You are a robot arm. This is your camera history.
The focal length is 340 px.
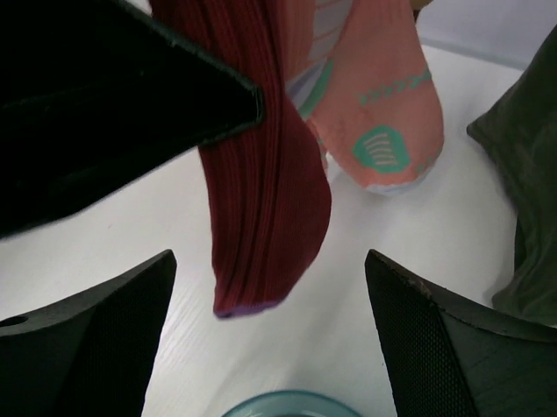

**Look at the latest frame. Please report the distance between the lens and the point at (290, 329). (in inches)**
Close to 12.8 in.

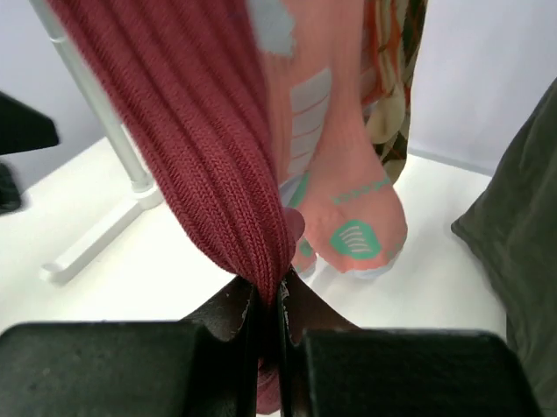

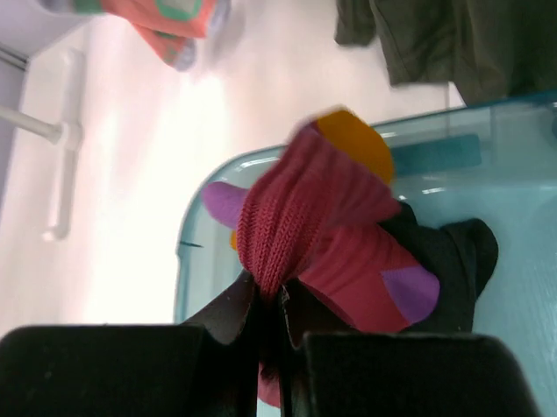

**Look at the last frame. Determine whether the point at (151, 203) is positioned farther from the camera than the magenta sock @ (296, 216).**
Yep.

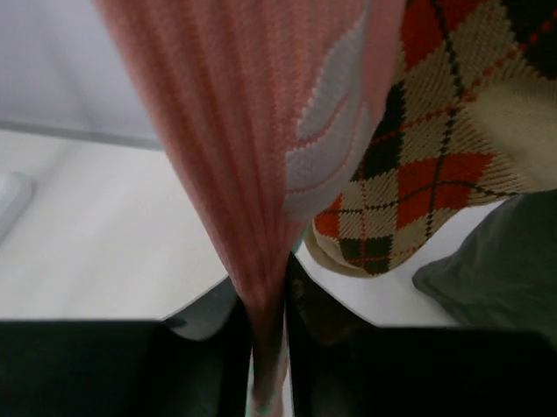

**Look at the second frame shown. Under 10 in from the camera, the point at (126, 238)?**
Nope.

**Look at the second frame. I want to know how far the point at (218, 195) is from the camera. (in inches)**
Maybe 3.4 in.

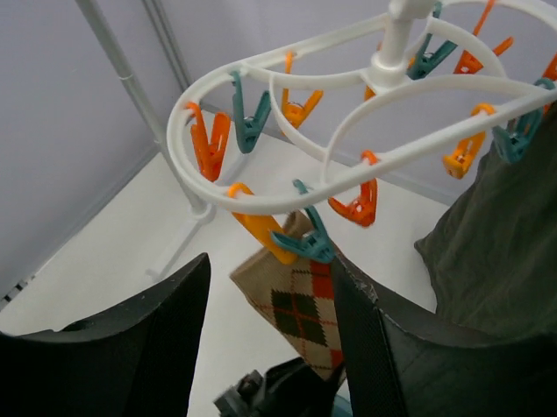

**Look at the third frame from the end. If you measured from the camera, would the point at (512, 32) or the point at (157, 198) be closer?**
I'd say the point at (512, 32).

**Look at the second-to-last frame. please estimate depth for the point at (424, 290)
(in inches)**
The point at (424, 290) sits about 11.9 in away.

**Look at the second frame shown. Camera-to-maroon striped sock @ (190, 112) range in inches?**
The camera is 3.5 in from the maroon striped sock @ (190, 112).

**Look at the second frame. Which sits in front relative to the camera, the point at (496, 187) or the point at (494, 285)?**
Going with the point at (496, 187).

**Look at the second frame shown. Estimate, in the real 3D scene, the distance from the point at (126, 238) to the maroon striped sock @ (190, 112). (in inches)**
18.3 in or so.

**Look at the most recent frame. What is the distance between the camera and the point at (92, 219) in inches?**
Somewhere near 32.2 in.

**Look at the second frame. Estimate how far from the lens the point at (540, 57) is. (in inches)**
About 15.8 in.

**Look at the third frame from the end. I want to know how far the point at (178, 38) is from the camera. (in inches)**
The camera is 15.4 in from the point at (178, 38).

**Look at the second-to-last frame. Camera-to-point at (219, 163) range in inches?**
That's 2.6 in.

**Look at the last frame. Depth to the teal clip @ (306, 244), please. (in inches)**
Somewhere near 8.4 in.

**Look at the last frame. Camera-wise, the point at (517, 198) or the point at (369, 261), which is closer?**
The closer one is the point at (517, 198).

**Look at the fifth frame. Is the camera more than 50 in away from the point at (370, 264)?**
Nope.

